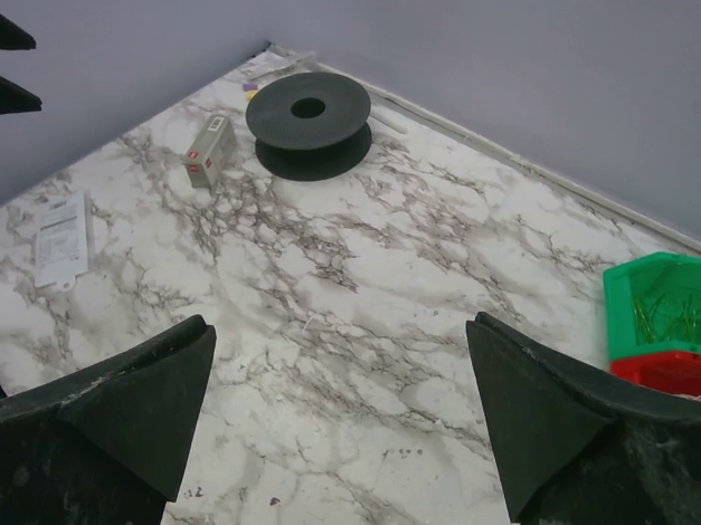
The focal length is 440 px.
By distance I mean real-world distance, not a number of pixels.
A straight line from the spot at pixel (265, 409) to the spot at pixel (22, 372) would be 31.3 cm long.
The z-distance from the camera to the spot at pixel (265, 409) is 49.1 cm.
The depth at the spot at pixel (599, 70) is 54.5 cm.
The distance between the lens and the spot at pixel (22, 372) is 53.7 cm.
